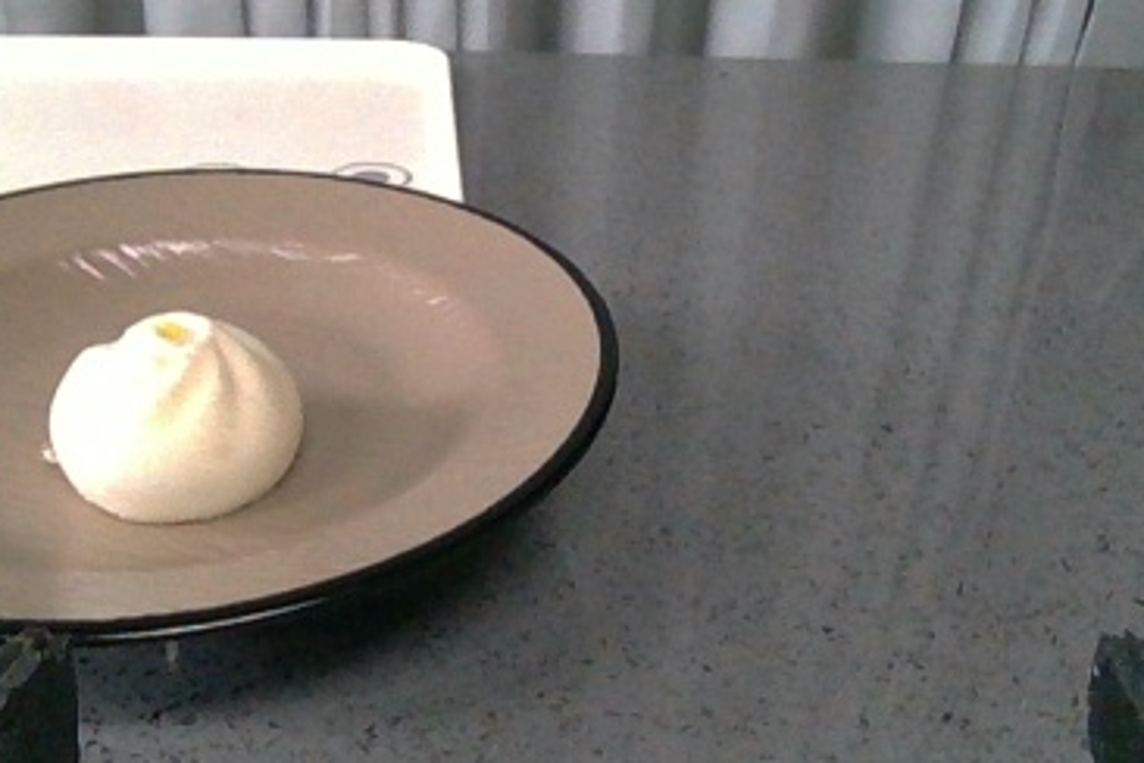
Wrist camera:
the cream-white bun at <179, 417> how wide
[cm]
5.8 centimetres
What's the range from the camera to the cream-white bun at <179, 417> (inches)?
10.7 inches
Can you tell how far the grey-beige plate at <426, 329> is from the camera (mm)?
351 millimetres
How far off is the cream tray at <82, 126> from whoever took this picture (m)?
0.593 metres
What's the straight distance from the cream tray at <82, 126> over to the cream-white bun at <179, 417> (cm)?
36.5 centimetres
